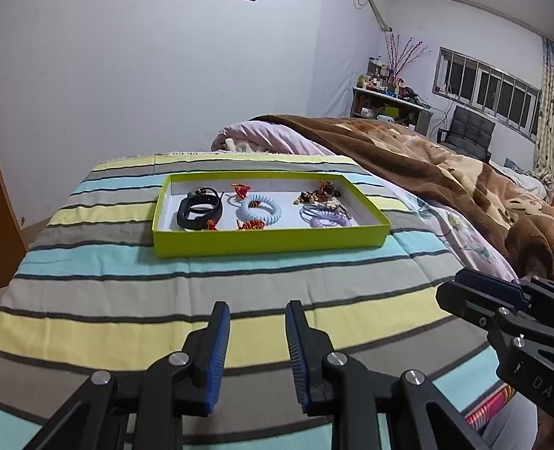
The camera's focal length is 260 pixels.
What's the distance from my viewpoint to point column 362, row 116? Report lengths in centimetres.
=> 230.3 centimetres
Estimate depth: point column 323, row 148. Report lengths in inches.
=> 28.3 inches
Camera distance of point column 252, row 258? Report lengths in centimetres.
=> 27.1 centimetres
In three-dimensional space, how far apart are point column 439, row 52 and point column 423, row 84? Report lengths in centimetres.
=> 42.7 centimetres
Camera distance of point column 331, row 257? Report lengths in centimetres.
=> 29.0 centimetres
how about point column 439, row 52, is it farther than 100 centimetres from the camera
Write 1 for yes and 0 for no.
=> 1
